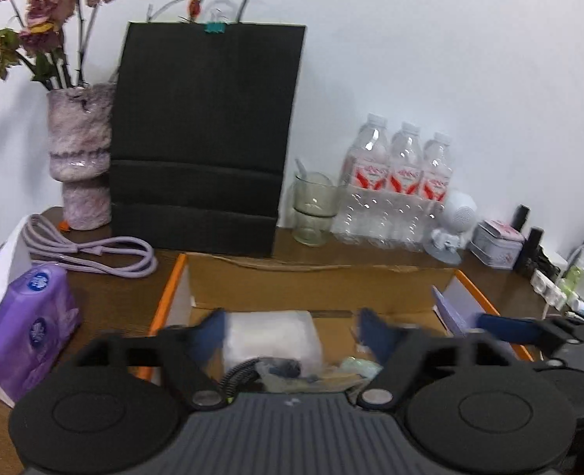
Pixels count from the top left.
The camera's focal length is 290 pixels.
I want the depth gap: how far behind the spot at pixel column 247, row 451 is the spot at pixel column 208, row 226 (m)? Answer: 0.362 m
Checking: how far is the spot at pixel column 172, row 112 from my camera right now (m)? Answer: 0.335 m
What distance separates the spot at pixel column 463, row 135 from the camera (m)? Answer: 0.470 m
I'd like the distance from the camera to the spot at pixel column 207, row 41. I need it in m. Answer: 0.304 m
Estimate how far from the lens the spot at pixel column 384, row 71 is. I need it in m. Answer: 0.418 m
If I'm looking through this camera, how far away is the spot at pixel column 538, row 191 (m)? Answer: 0.524 m
